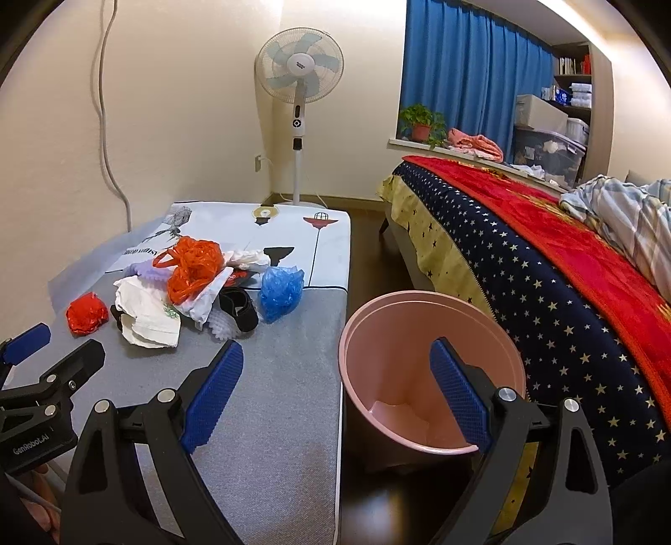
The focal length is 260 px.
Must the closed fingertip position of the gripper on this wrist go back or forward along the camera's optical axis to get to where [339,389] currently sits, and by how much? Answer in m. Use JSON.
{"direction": "forward", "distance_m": 0.102}

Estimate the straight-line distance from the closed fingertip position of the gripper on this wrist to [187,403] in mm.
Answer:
80

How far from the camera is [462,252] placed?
1.481 ft

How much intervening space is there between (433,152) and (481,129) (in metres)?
0.963

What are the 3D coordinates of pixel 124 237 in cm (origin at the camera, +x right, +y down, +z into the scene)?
(-45.7, -8.4, 41.6)

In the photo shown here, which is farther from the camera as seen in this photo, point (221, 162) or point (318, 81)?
point (318, 81)

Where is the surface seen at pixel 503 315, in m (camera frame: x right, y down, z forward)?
(0.248, 0.058, 0.320)

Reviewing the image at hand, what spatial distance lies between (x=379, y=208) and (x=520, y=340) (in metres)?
1.517

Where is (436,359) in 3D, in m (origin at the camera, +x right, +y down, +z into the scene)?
(0.043, 0.036, 0.099)

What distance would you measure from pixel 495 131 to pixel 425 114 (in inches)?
37.32

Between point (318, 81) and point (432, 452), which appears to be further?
point (318, 81)

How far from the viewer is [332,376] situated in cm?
24.3

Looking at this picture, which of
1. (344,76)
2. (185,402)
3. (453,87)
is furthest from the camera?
(453,87)

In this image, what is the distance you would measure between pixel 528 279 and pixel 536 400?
0.158m

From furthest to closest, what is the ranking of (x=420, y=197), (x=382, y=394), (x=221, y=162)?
(x=221, y=162) → (x=420, y=197) → (x=382, y=394)

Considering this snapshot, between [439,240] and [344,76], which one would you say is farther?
[344,76]

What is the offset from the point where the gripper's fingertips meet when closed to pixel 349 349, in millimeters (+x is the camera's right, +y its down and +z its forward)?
(17, 54, 179)

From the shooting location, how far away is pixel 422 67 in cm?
158.6

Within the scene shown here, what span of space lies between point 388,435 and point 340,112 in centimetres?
161.8

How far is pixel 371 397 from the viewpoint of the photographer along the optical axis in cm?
46.7

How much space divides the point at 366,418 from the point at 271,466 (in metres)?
0.098

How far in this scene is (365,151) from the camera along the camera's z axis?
4.883 ft

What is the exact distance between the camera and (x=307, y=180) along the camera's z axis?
158.7cm

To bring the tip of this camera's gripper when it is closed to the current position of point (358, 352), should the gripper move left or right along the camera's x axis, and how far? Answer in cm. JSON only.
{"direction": "right", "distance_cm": 3.1}

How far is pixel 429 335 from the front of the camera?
0.402 metres

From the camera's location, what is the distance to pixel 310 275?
0.396 m

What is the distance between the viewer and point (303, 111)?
1183 mm
